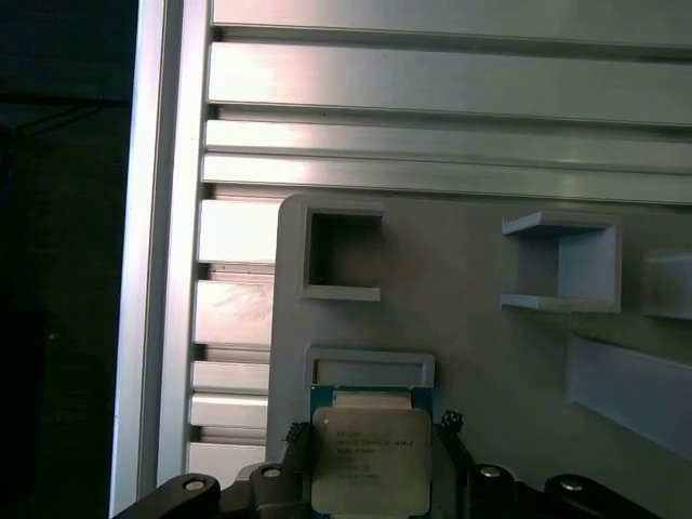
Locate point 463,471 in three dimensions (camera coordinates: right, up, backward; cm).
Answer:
(3.3, -5.7, -11.8)

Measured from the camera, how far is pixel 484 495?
0.101 m

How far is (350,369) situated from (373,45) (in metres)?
0.160

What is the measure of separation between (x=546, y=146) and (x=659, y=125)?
0.058m

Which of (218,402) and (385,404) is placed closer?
(385,404)

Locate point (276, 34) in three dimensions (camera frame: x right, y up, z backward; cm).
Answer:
(-3.5, 11.9, -21.9)

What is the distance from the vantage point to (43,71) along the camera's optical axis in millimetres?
1082

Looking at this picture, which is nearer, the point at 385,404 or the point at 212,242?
the point at 385,404

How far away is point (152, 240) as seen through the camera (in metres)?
0.212

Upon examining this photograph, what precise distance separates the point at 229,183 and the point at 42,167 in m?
1.112

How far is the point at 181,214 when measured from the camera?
0.212m

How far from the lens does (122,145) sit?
3.470ft

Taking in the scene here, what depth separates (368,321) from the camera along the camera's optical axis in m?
0.204

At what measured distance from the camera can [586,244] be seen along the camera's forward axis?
7.11 inches

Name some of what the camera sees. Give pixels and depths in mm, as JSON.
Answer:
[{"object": "cpu", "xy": [370, 460], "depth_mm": 152}]

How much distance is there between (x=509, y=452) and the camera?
20.3cm

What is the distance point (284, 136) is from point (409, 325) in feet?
0.367

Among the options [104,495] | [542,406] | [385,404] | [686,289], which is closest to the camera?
[385,404]
